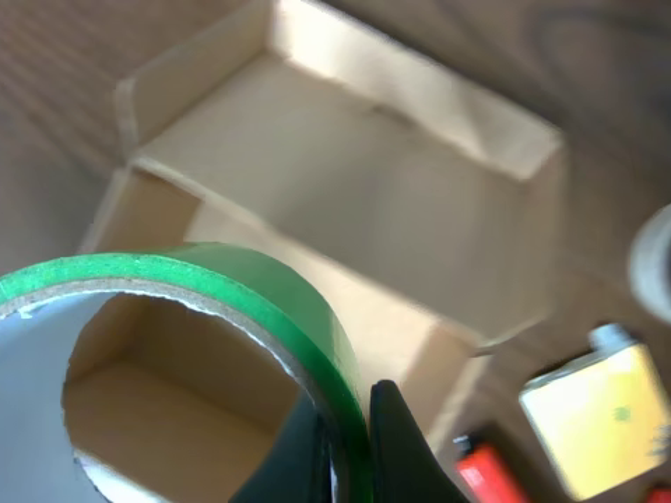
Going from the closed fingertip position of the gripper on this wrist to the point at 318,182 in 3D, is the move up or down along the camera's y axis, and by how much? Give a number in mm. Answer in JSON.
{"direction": "up", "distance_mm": 71}

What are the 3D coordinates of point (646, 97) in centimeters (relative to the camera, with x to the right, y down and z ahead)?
(21.2, -10.5, 29.5)

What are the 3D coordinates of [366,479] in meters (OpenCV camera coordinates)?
(0.006, 0.041, 0.082)

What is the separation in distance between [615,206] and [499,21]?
148mm

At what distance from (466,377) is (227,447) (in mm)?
155

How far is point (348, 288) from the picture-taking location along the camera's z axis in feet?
1.025

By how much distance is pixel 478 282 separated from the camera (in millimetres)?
227

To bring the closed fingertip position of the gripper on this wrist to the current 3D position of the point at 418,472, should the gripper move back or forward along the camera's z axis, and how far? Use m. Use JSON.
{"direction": "back", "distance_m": 0.034}

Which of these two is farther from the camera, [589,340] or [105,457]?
[589,340]

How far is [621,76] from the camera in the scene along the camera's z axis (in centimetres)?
29.5

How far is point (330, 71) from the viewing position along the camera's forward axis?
0.295 m

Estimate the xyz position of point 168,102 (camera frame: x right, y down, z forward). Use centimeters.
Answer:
(-8.2, -7.3, 22.6)

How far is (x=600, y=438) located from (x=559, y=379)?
0.048m

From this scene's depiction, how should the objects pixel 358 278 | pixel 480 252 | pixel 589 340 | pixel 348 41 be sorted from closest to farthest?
pixel 358 278
pixel 480 252
pixel 348 41
pixel 589 340

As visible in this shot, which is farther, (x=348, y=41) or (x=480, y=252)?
(x=348, y=41)

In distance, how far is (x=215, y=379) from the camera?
318 mm

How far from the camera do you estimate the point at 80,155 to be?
0.320 meters

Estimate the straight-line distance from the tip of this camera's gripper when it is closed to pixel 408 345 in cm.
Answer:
22.4

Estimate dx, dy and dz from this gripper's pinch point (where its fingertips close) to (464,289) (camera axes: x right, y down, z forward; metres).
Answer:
(0.060, -0.015, 0.127)

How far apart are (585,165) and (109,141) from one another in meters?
0.327

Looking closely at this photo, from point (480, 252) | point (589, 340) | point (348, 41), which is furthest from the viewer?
point (589, 340)

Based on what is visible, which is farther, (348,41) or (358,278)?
(348,41)

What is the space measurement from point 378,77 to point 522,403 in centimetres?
24.1

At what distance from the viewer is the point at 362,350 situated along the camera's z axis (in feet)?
1.030

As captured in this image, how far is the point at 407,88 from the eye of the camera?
0.285 m

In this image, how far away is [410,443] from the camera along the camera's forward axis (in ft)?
0.227

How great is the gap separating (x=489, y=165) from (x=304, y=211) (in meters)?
0.144
